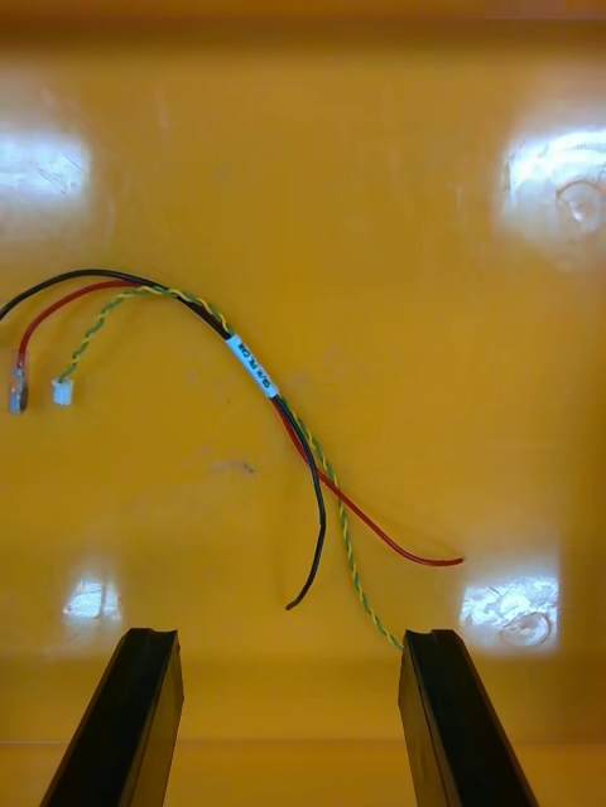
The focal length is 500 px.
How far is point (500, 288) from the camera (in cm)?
16.5
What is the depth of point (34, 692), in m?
0.203
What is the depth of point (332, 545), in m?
0.187
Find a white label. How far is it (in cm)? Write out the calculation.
Location: (236, 346)
Edges: (231, 338), (275, 396)
Span in the image = sqrt((275 - 231)^2 + (396 - 338)^2) = 73 px
Actual span: about 2.4 cm
Distance from the camera = focal length * actual span / span in the image = 500 * 2.4 / 73 = 16.4 cm
